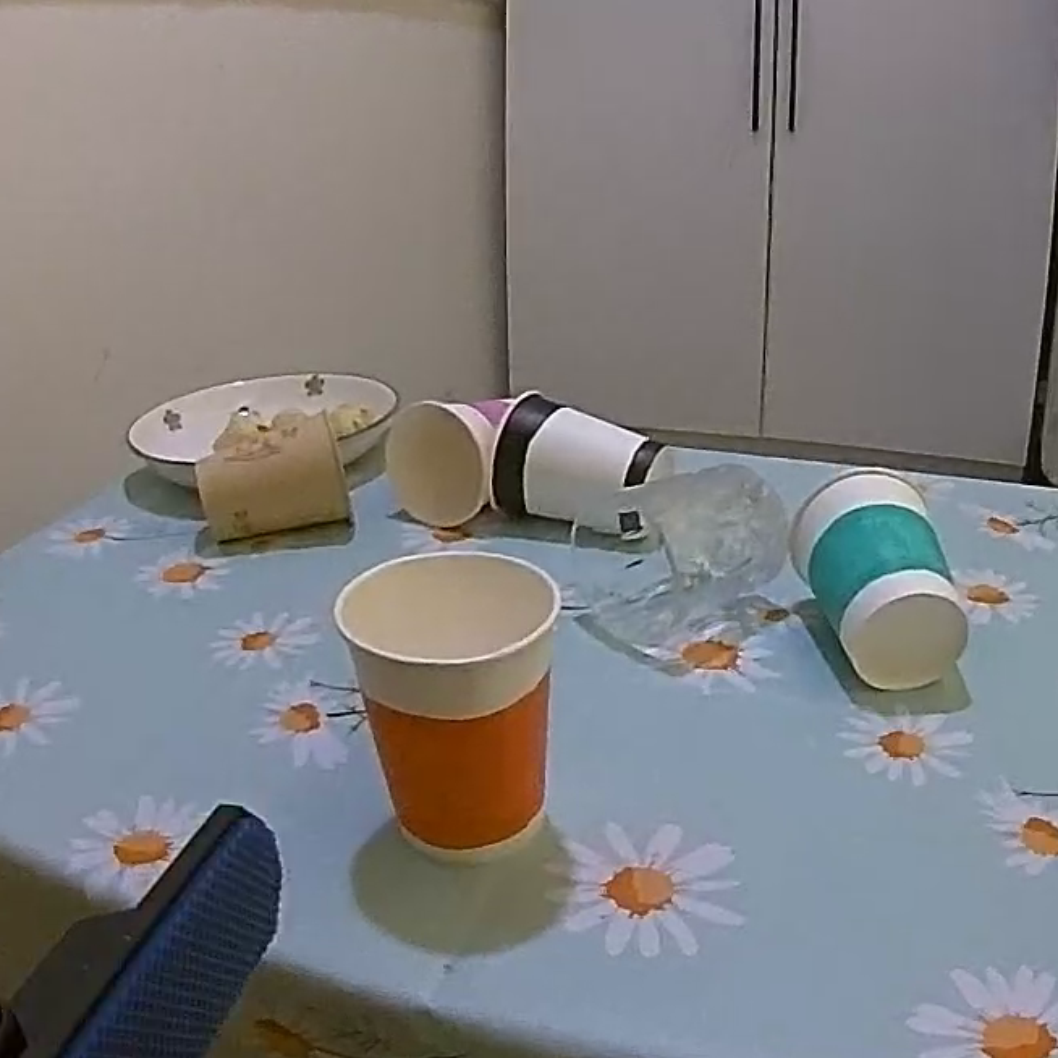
When the orange paper cup at (426, 699) is spotted after the teal-banded cup at (866, 554) during a straight side-to-side glance across the photo, toward which side, left or right, is the glance moving?
=> Left.
Which direction, left or right, is a sideways-moving arm going if it passes over the teal-banded cup at (866, 554) before the orange paper cup at (426, 699)?
=> Left.
Would the orange paper cup at (426, 699) lead if the teal-banded cup at (866, 554) and the orange paper cup at (426, 699) got reeled in toward the camera together?
=> Yes.
